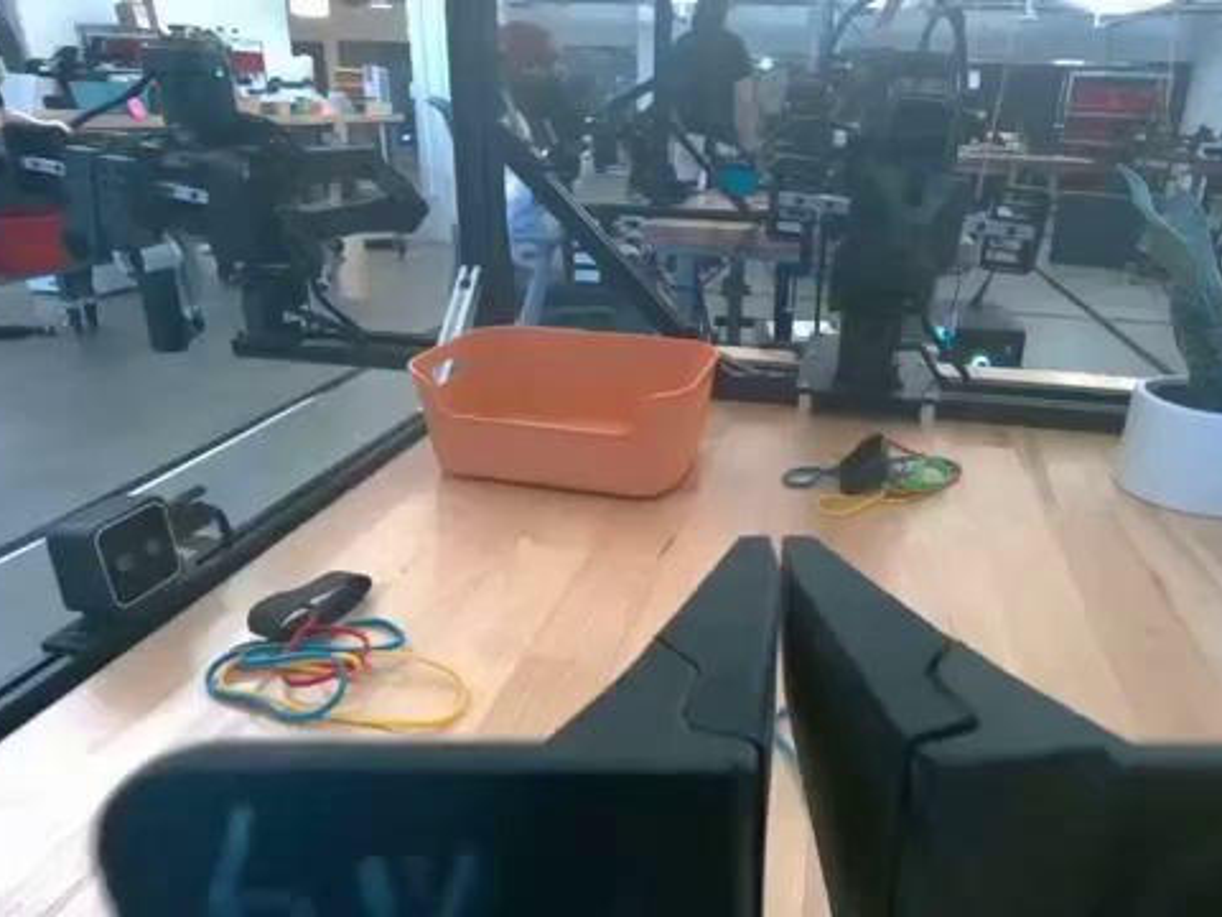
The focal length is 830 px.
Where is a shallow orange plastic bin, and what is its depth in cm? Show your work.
Position in the image: (525, 429)
Edges: (420, 396), (704, 422)
Span in pixels = sqrt((704 - 420)**2 + (422 - 396)**2) = 285 px
True span ~ 19.3 cm
Distance = focal length * true span / span in pixels = 830 * 19.3 / 285 = 56.2 cm
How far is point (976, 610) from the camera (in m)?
0.449
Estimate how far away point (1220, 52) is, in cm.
378.6
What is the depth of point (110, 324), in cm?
424.9
